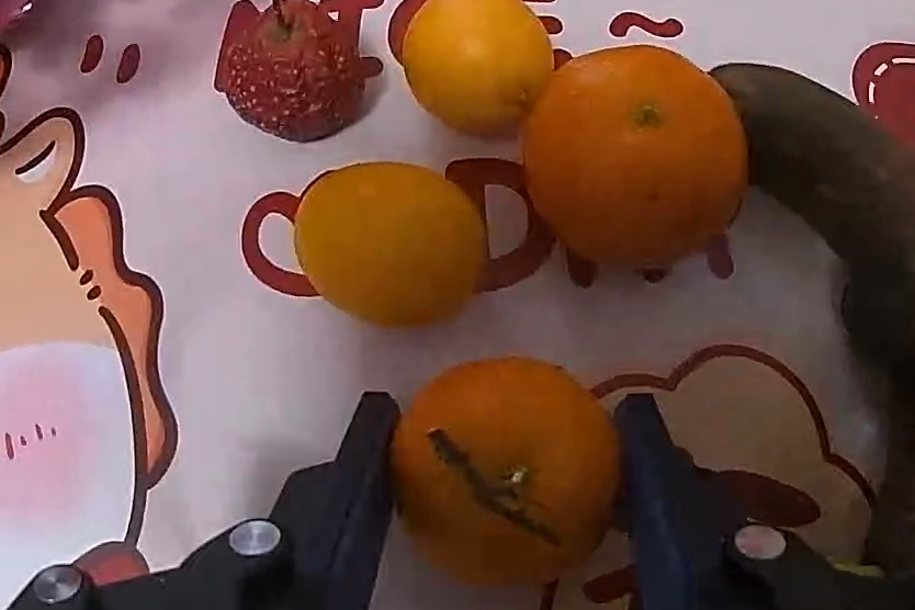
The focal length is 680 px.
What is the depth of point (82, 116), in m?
0.152
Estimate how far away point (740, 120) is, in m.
0.130
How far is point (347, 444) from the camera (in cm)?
9.9
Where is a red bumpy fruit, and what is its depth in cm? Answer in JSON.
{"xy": [286, 71], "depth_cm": 13.3}
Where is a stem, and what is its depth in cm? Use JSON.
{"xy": [489, 487], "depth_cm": 9.3}
